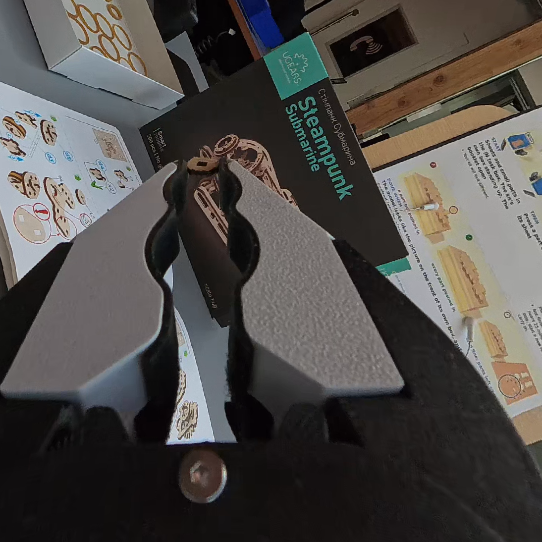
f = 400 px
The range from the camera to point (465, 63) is 96 in.
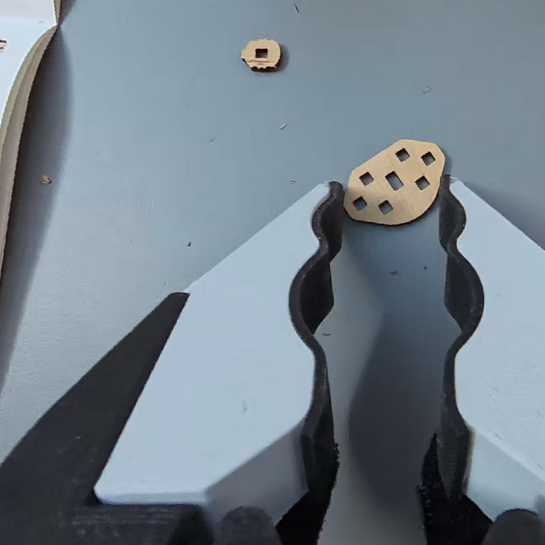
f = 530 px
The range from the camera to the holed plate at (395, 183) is 6 in.
